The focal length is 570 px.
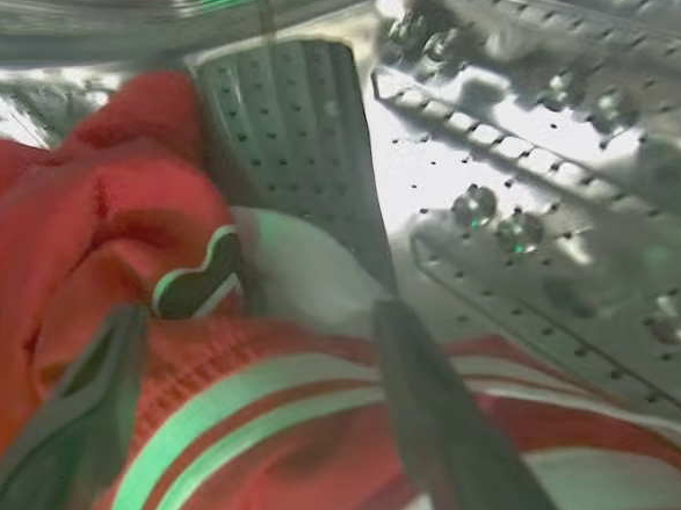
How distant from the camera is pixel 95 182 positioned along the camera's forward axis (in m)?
0.156

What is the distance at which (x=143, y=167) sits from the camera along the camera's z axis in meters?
0.159

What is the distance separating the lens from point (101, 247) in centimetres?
14.6

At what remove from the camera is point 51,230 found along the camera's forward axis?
0.481 feet

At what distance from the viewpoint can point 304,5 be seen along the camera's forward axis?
0.840 ft

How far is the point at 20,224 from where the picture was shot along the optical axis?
15.1 cm

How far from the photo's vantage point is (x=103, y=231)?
0.499 ft

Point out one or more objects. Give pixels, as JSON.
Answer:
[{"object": "clothes", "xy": [231, 438]}]
